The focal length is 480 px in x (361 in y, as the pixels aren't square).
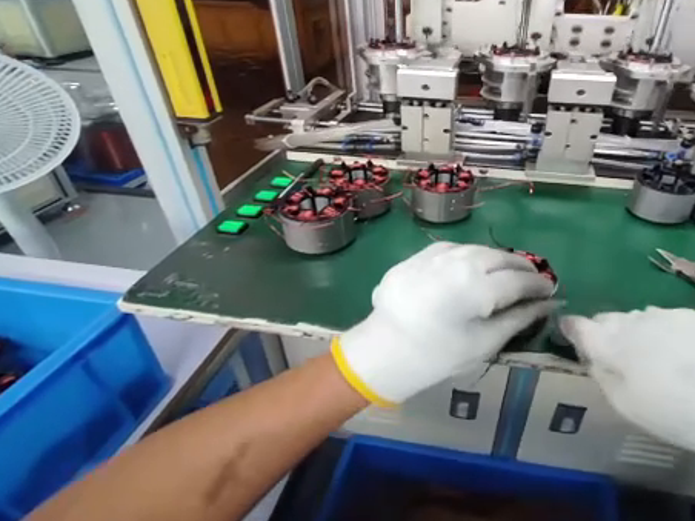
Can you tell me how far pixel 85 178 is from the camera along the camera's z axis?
230.1cm

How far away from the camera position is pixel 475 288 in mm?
283

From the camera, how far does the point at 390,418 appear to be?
3.319 ft

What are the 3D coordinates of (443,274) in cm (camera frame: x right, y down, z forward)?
(5.7, 1.1, 29.6)

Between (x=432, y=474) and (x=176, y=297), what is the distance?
74.3 centimetres

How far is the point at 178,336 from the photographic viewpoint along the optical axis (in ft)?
2.375

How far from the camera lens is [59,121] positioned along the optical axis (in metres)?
0.767

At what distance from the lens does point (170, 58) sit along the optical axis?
1.509ft

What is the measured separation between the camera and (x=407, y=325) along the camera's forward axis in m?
0.297

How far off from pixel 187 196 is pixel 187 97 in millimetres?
176

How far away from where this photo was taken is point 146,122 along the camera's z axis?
54.0cm

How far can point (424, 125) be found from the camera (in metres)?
0.487

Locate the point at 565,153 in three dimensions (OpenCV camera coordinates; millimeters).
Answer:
(230, -143, 468)

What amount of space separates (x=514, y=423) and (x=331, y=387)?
71.4 cm

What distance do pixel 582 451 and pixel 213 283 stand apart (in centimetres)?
76.5

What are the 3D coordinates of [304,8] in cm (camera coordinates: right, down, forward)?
(-34.0, -216.9, 285.0)
